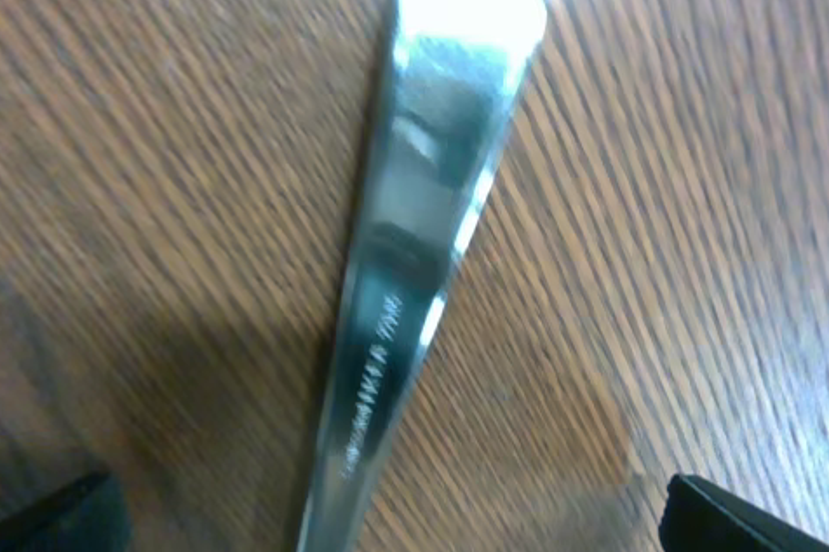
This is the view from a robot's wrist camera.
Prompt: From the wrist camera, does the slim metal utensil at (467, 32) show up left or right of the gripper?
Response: right

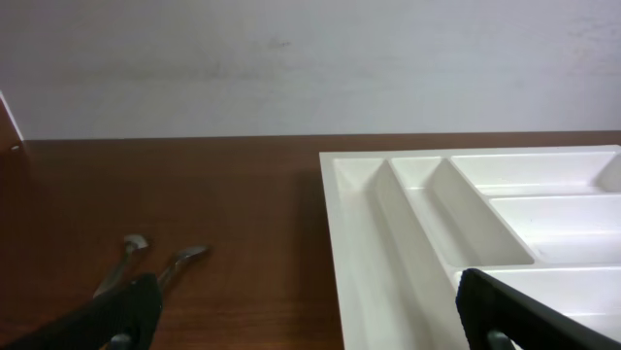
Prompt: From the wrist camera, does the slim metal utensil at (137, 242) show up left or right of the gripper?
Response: left

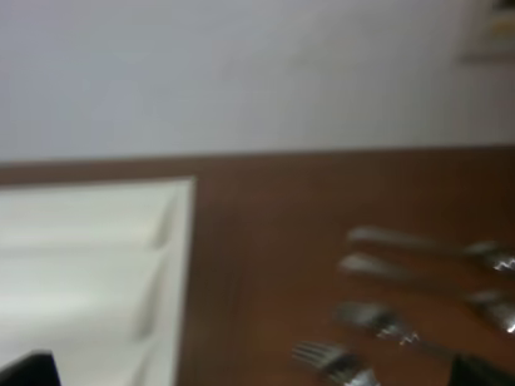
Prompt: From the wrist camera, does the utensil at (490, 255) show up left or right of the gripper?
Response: right

